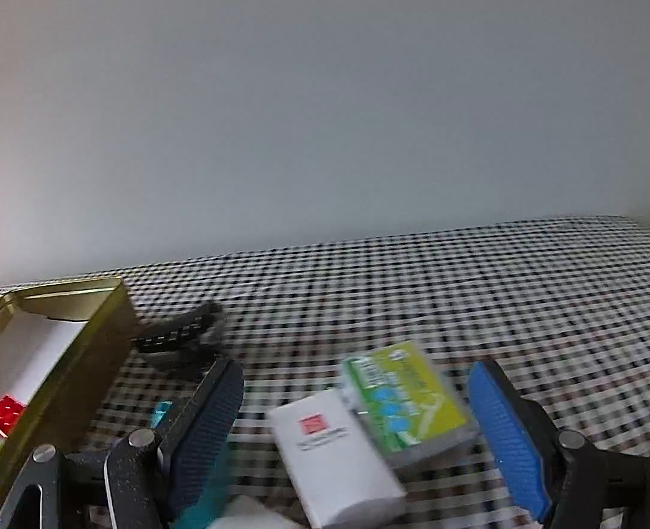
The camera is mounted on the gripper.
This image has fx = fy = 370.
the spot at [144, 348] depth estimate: 9 inches
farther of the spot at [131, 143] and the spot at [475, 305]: the spot at [131, 143]
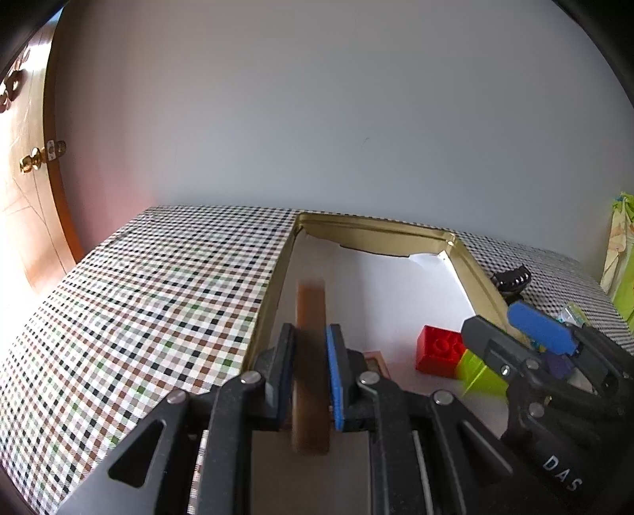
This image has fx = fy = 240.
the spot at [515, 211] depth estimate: 14 inches
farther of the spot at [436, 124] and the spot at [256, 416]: the spot at [436, 124]
